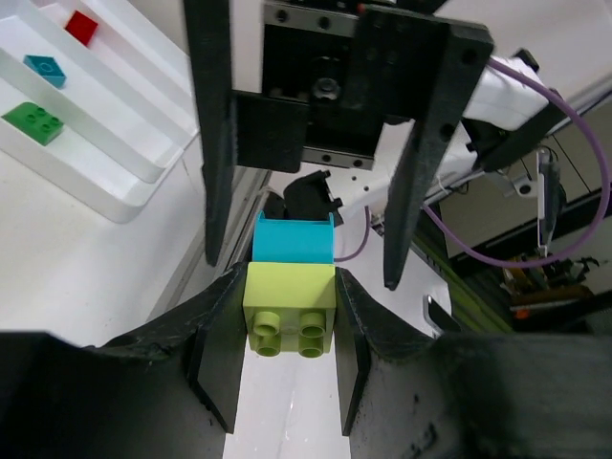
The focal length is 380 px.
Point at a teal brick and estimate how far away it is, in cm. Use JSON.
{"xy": [295, 237], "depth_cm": 14.7}
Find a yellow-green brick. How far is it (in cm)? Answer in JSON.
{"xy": [291, 303], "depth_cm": 12.6}
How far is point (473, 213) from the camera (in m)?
3.723
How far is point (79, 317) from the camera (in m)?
0.369
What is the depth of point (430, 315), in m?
0.872
